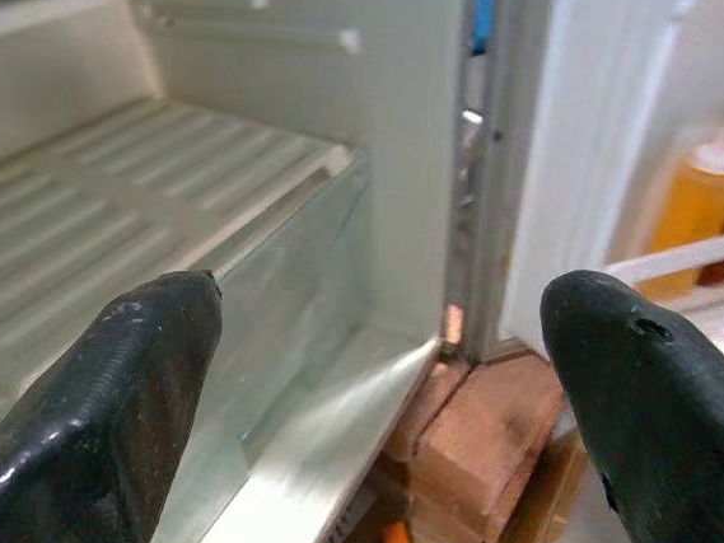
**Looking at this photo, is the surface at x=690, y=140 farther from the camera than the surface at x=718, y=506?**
yes

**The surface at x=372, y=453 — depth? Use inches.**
19.5

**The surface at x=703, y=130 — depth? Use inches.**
18.1

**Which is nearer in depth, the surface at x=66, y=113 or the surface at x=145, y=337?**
surface at x=145, y=337

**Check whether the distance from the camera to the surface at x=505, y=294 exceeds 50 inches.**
no

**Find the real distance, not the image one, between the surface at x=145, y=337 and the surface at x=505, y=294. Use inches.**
19.3

